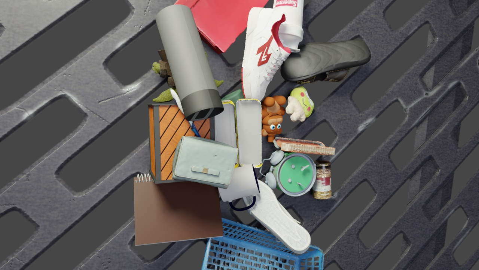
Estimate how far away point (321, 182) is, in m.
0.99
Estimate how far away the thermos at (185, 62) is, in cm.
73.2
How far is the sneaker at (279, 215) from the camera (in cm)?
92.4
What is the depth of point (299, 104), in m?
0.94
